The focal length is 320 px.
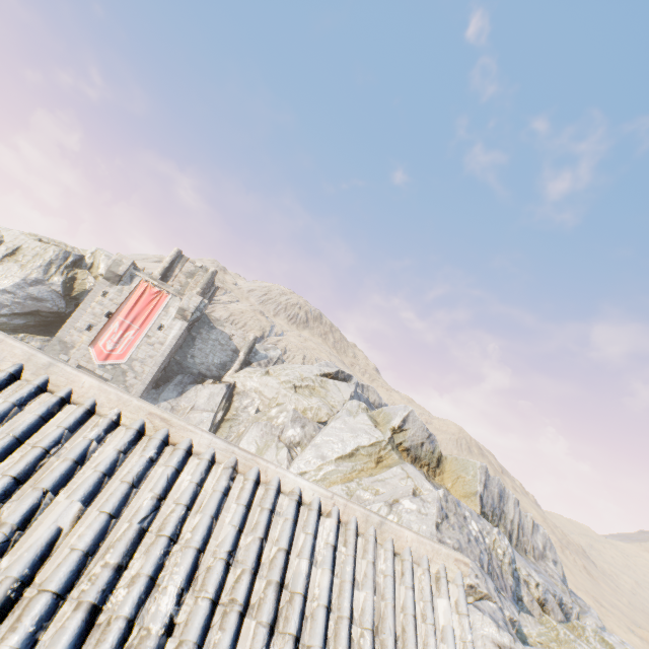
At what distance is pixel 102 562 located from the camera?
5.98ft

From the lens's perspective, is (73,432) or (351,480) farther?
(351,480)

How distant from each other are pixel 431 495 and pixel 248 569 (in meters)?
15.8

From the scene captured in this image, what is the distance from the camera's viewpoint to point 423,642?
7.78ft

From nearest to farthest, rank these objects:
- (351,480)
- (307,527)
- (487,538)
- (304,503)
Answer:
(307,527) < (304,503) < (487,538) < (351,480)

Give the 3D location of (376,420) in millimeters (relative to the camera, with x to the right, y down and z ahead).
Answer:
(4272, 7840, 26547)

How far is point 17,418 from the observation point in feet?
7.04

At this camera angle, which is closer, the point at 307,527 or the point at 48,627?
the point at 48,627

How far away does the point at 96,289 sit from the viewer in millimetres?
31047

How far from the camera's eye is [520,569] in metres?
17.9

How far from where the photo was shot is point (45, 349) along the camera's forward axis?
28828mm

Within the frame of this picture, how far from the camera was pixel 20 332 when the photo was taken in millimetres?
29516

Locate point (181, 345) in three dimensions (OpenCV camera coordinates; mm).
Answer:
(-15366, 2226, 34750)

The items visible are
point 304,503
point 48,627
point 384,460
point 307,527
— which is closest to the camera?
point 48,627

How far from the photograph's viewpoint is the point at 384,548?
2.72 m

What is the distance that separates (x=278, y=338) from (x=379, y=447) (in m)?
54.7

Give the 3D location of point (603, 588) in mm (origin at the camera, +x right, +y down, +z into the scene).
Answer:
(41648, 39380, 48375)

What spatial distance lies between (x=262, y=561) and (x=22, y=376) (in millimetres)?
2143

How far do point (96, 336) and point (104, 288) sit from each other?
4.70 metres

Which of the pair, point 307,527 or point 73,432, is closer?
point 73,432

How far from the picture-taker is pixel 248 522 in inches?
92.4

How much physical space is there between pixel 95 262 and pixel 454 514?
1582 inches

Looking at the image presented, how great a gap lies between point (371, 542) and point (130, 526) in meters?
1.80
